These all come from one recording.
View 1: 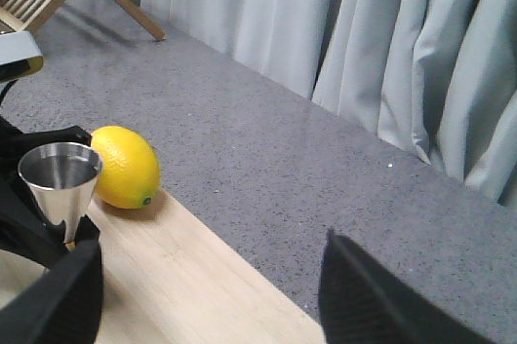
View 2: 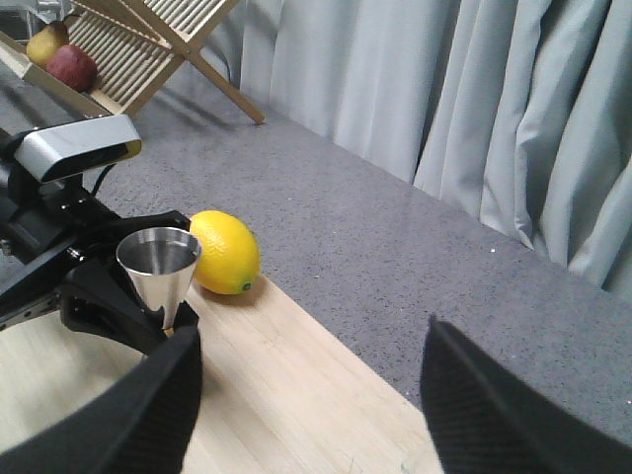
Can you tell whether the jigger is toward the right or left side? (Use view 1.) Left
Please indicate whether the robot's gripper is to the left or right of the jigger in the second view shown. Right
